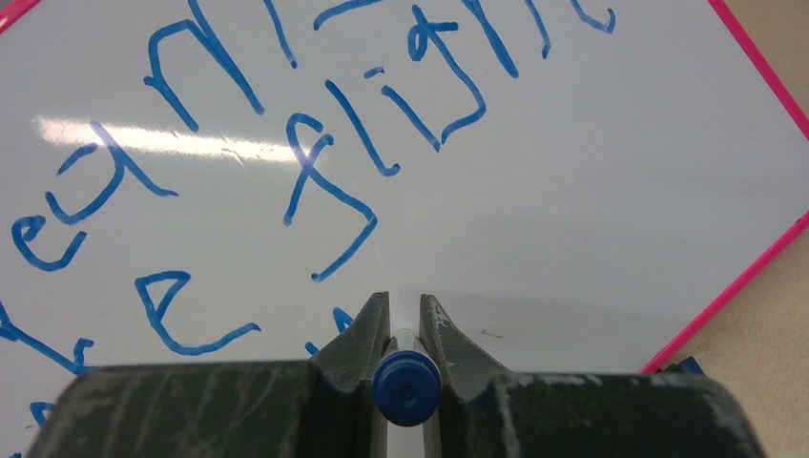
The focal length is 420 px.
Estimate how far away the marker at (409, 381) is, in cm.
8.1
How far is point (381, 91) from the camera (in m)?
0.17
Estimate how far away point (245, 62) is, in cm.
16.9
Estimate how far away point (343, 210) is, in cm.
17.7
